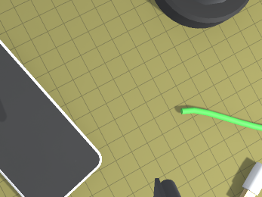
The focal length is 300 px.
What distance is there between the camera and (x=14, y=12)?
24.6 centimetres

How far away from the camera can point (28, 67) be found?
24.6cm

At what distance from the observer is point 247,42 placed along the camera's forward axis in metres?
0.29

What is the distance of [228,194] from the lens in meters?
0.28

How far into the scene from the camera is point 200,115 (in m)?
0.28

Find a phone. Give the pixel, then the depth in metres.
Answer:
(14, 123), 0.234 metres

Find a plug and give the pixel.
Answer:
(254,183)

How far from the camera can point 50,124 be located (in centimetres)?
24.0

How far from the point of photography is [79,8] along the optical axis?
0.844ft

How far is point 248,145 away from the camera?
283 mm
